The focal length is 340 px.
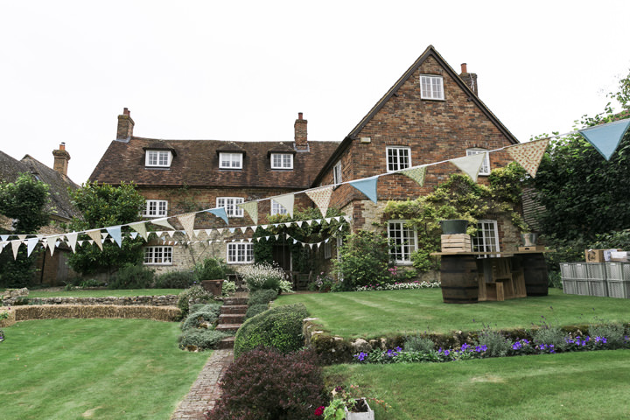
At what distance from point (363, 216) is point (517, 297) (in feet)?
19.4

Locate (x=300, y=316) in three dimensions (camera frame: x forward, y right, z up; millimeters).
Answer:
(5855, -246, -1809)

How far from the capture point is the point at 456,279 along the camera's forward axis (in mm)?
6750

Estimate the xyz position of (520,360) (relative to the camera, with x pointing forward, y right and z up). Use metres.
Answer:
(3.85, 2.29, -1.68)

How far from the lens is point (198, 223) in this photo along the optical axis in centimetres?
1923

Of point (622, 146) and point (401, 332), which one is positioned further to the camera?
point (622, 146)

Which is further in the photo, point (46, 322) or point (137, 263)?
point (137, 263)

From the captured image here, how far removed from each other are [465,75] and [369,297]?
13902 millimetres

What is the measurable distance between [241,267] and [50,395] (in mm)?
14211

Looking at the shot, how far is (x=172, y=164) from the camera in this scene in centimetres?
2067

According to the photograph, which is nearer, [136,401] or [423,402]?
[423,402]

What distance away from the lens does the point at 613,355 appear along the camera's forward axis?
3883 millimetres

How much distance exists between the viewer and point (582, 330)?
4.37 m

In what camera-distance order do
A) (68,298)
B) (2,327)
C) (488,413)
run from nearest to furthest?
(488,413) < (2,327) < (68,298)

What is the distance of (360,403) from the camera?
9.06ft

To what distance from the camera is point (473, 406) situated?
2832 millimetres

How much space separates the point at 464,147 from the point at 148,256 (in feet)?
54.7

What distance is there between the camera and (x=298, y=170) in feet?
69.7

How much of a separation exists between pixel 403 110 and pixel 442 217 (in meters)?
4.42

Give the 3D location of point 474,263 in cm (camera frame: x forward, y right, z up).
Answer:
(673, 312, -105)

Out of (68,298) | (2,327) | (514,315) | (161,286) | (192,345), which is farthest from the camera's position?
(161,286)

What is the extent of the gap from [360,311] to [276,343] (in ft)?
6.48

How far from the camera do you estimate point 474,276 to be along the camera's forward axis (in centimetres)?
673
